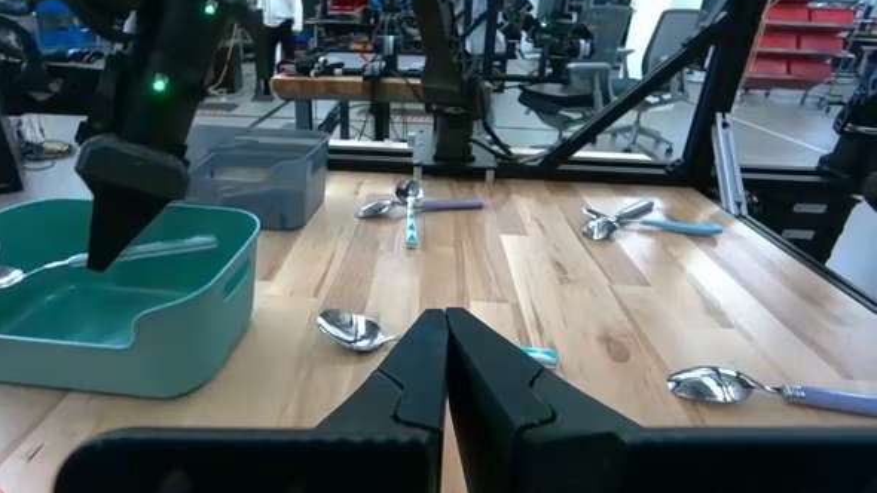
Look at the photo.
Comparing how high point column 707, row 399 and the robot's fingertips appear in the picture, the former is lower.
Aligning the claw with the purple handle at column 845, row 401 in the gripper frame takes 11 in right and 6 in down.
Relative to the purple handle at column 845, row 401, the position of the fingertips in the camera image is higher.
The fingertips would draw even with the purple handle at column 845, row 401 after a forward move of 7 in.
